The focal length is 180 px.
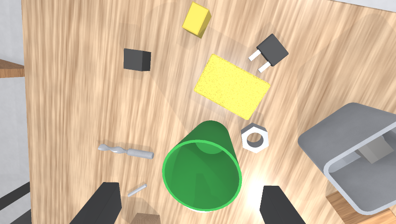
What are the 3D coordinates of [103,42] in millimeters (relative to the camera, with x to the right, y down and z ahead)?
(-158, -117, 299)

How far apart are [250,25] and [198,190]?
0.785 ft

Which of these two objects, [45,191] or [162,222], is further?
[45,191]

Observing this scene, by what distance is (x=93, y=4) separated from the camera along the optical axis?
0.941 feet

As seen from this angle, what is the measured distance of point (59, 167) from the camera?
0.386 m

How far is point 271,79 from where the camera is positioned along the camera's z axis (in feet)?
0.878

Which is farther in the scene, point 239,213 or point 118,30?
point 239,213

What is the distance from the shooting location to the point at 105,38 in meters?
0.297

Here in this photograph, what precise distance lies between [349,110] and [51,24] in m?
0.487

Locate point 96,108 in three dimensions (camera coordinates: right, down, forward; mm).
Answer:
(-190, -6, 334)

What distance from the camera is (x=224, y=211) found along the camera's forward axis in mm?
340

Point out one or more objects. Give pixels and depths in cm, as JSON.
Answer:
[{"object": "block", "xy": [196, 19], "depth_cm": 23.1}, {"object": "bin", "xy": [353, 168], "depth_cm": 26.5}, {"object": "cup", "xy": [204, 168], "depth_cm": 27.3}, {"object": "sponge", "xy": [231, 86], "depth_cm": 24.9}, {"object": "nut", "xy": [255, 144], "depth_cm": 28.6}, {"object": "charger", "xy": [270, 52], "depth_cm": 24.7}]

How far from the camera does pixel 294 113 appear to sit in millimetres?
274

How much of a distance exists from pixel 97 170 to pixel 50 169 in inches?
4.71

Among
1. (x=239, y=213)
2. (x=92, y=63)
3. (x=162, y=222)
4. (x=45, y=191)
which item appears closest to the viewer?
(x=92, y=63)

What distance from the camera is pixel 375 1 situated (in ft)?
2.685

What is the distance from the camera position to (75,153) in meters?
0.368

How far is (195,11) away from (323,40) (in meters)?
0.178
